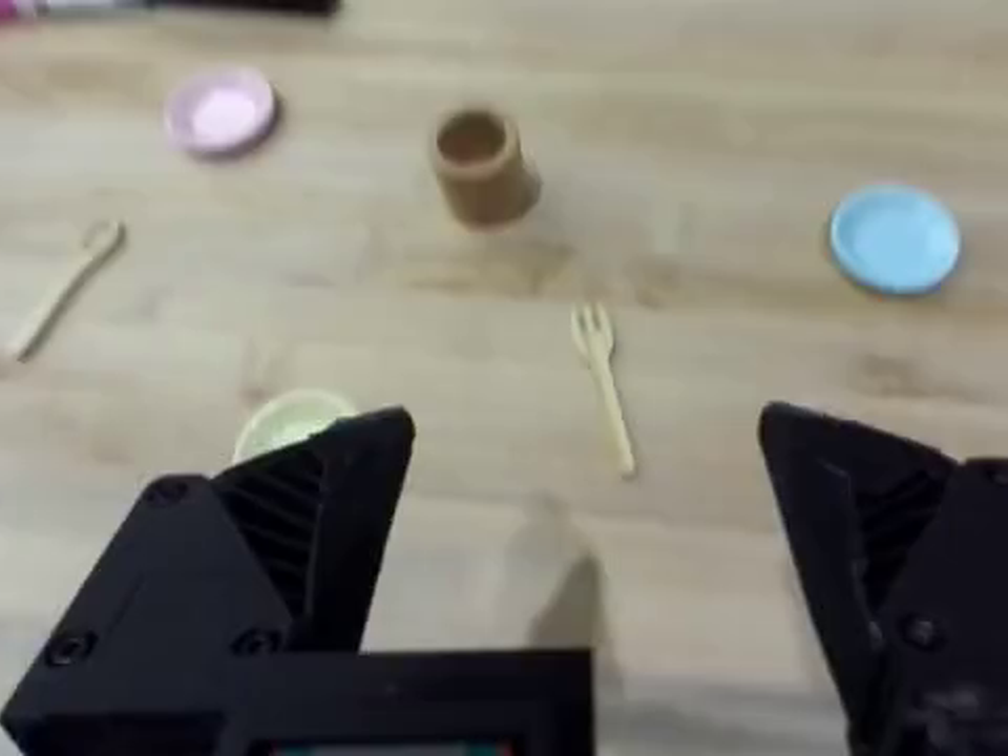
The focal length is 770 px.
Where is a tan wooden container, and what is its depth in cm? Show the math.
Pixel: (477, 166)
Edges: (456, 114), (508, 224)
Apparent size = √((508 − 456)² + (224 − 114)²) = 122 px
Real size ≈ 7.6 cm
Depth = focal length × real size / apparent size = 770 × 7.6 / 122 = 48.0 cm
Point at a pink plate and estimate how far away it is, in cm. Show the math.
Pixel: (221, 112)
Edges: (164, 113), (280, 113)
Apparent size = 280 − 164 = 116 px
Real size ≈ 8.3 cm
Depth = focal length × real size / apparent size = 770 × 8.3 / 116 = 55.1 cm
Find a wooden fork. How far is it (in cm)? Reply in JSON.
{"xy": [603, 387], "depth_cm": 46.1}
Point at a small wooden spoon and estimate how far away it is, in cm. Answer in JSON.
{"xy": [66, 284], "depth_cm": 51.4}
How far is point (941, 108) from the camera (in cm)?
54.8
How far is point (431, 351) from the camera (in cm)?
48.1
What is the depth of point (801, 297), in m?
0.485
